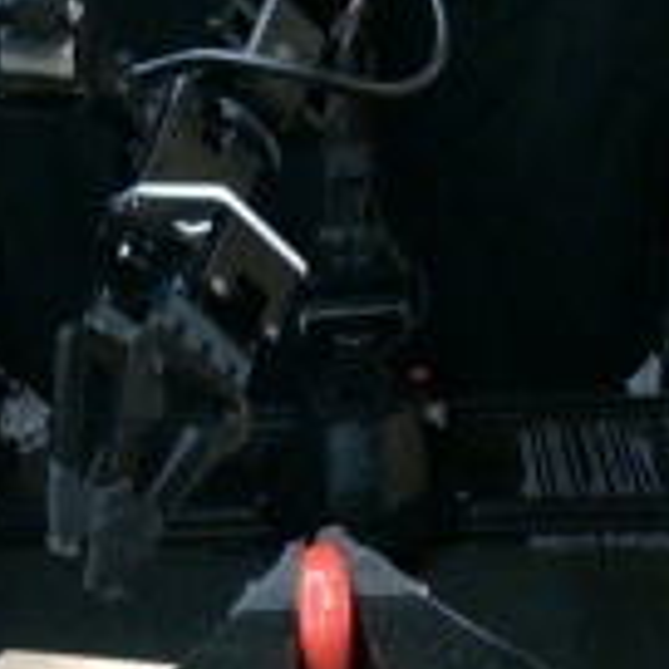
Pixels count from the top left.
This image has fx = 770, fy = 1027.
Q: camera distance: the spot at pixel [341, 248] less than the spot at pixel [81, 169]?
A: Yes.
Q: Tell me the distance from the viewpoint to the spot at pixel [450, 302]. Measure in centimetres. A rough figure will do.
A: 95 centimetres.
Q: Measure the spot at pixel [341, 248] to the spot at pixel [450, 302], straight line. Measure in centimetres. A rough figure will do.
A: 32 centimetres.
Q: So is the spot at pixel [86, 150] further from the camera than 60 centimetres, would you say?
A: Yes.
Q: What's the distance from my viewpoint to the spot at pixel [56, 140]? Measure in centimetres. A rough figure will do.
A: 95 centimetres.
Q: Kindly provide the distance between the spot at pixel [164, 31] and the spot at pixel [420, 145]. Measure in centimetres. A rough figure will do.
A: 30 centimetres.
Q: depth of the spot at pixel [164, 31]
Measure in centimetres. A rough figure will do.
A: 88 centimetres.
